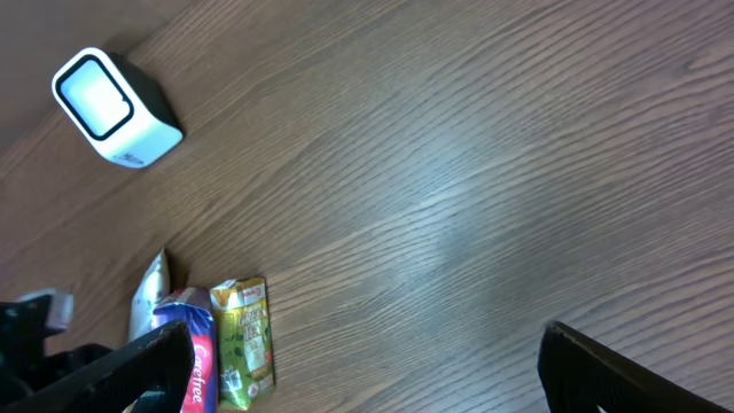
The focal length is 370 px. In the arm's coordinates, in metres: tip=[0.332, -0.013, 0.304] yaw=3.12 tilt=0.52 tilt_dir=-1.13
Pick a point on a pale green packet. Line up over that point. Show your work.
Pale green packet: pixel (237, 294)
Where the gripper would land: (437, 245)
Offset right in the picture ≈ -0.210 m
Offset up in the picture ≈ -0.055 m
Picture right, in the arm's axes = (cos(yaw), sin(yaw)) = (cos(3.12), sin(3.12)) = (-1.000, 0.022)
Picture up, in the arm's axes = (-sin(yaw), cos(yaw)) = (-0.022, -1.000)
Move = offset right × picture right + offset up × picture up = -0.210 × (-1.000, 0.022) + (-0.055) × (-0.022, -1.000) = (0.211, 0.050) m
Target = tip + move = (0.332, -0.013) + (0.211, 0.050) = (0.543, 0.037) m
Distance to move = √(0.211² + 0.050²) = 0.217 m
Already lined up (within 0.02 m)? 0.217 ≥ 0.02, so no
